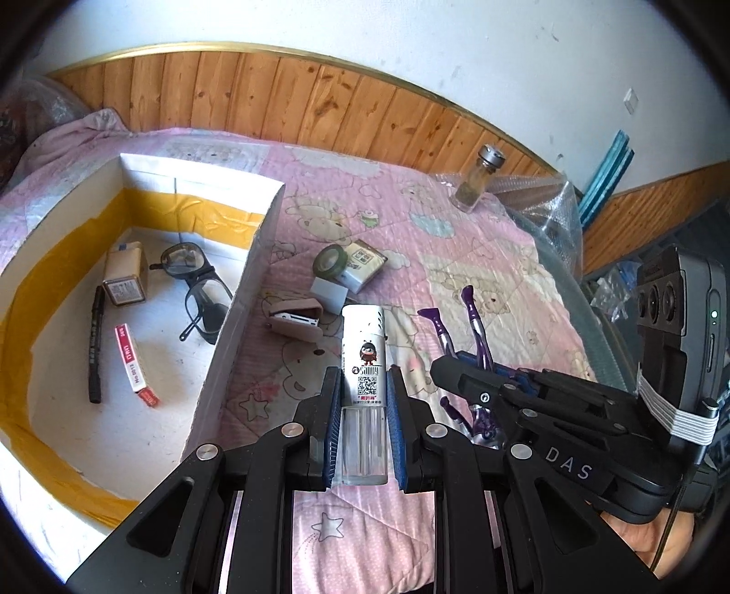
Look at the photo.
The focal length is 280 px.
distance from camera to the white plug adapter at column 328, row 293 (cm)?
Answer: 32.3 cm
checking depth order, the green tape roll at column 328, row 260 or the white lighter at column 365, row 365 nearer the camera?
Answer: the white lighter
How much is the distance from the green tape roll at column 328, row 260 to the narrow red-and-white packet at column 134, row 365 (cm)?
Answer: 25.3 cm
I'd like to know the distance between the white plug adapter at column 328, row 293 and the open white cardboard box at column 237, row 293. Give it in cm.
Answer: 16.1 cm
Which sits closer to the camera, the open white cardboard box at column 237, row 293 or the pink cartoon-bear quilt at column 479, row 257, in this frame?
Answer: the open white cardboard box
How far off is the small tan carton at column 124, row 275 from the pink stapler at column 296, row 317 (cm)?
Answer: 19.2 cm
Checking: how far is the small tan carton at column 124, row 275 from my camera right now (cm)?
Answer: 20.7 cm
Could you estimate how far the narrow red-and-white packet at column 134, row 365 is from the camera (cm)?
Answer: 17.3 cm
